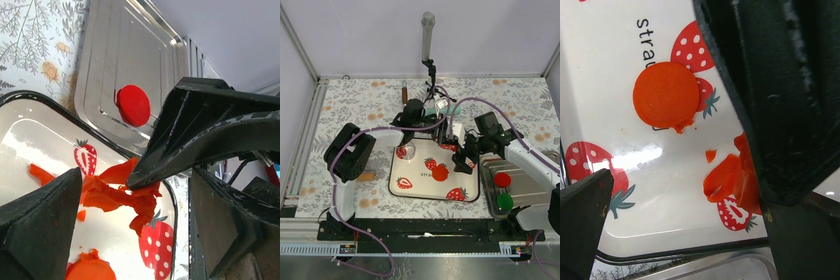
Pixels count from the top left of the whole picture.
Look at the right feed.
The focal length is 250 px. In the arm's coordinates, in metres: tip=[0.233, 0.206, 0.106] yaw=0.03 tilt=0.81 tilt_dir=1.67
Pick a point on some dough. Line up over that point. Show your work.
Dough: pixel (727, 181)
Spot straight below the gripper: (692, 155)
Error right in the picture ≈ 0.033 m
Error up in the picture ≈ -0.025 m
Picture right, in the arm's axes = (cos(yaw), sin(yaw)) = (cos(0.03), sin(0.03)) = (1.000, 0.030)
Picture up, in the arm's axes = (-sin(yaw), cos(yaw)) = (-0.030, 1.000)
Move = error right × picture right + error up × picture up = 0.033 × (1.000, 0.030) + (-0.025) × (-0.030, 1.000) = (0.034, -0.024) m
New position = tip + move = (0.233, 0.206) + (0.034, -0.024) = (0.267, 0.182) m
Length of the move = √(0.034² + (-0.024)²) = 0.042 m
Lined up to begin with (within 0.02 m)? 0.042 ≥ 0.02, so no
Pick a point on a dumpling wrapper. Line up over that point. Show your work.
Dumpling wrapper: pixel (666, 95)
Spot straight below the gripper: (692, 155)
Error right in the picture ≈ -0.024 m
Error up in the picture ≈ 0.058 m
Picture right, in the arm's axes = (cos(yaw), sin(yaw)) = (cos(0.03), sin(0.03)) = (1.000, 0.030)
Picture up, in the arm's axes = (-sin(yaw), cos(yaw)) = (-0.030, 1.000)
Move = error right × picture right + error up × picture up = -0.024 × (1.000, 0.030) + 0.058 × (-0.030, 1.000) = (-0.026, 0.057) m
New position = tip + move = (0.233, 0.206) + (-0.026, 0.057) = (0.207, 0.263) m
Length of the move = √((-0.026)² + 0.057²) = 0.063 m
Lined up to begin with (within 0.02 m)? 0.063 ≥ 0.02, so no
